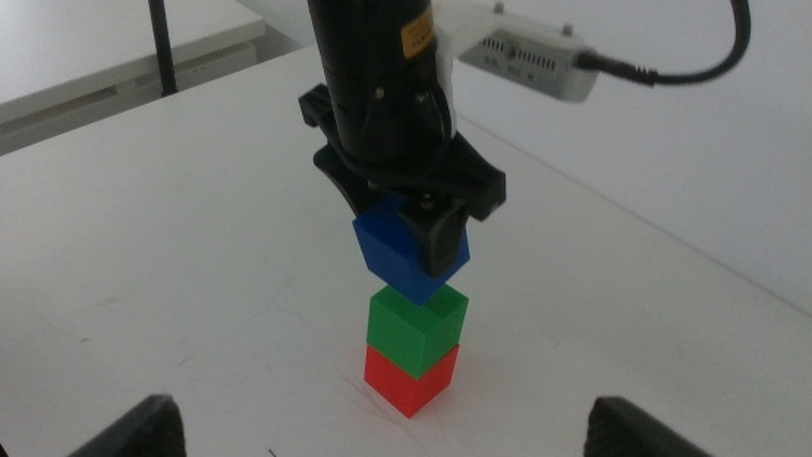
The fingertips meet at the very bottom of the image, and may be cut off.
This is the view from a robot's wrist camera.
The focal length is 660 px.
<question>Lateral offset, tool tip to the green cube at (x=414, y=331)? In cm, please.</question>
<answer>3.3 cm to the right or so.</answer>
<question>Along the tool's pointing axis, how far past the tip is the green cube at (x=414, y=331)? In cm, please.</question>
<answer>30.4 cm or so.</answer>
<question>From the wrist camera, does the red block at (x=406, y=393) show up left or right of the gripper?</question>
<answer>Right, judging by the image.</answer>
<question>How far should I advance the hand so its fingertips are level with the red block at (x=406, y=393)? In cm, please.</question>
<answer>It's 33.2 cm.</answer>
